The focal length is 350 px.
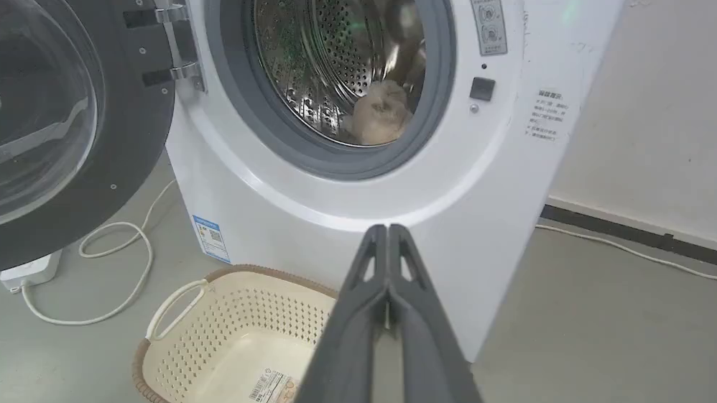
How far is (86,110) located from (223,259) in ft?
1.44

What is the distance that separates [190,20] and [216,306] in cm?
43.9

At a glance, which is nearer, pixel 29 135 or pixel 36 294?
pixel 29 135

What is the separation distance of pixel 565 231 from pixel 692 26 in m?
0.52

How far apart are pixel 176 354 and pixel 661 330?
0.92 m

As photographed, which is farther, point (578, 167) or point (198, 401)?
point (578, 167)

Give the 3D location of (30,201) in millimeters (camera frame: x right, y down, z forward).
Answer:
(-354, 0, 384)

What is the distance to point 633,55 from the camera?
69.2cm

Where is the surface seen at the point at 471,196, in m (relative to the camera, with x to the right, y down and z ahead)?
(0.136, -0.006, 0.416)

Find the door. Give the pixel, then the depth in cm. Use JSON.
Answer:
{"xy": [14, 102], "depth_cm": 35.0}

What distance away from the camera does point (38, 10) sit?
32.8cm

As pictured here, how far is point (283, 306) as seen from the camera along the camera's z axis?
24.50 inches

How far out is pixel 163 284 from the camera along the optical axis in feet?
2.51

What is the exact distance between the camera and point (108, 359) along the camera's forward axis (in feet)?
2.05

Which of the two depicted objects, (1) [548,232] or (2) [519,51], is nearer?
(2) [519,51]

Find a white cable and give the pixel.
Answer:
(150,255)

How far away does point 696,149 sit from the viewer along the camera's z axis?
0.72 m

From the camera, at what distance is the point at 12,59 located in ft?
1.10

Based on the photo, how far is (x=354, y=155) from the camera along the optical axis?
1.754 feet
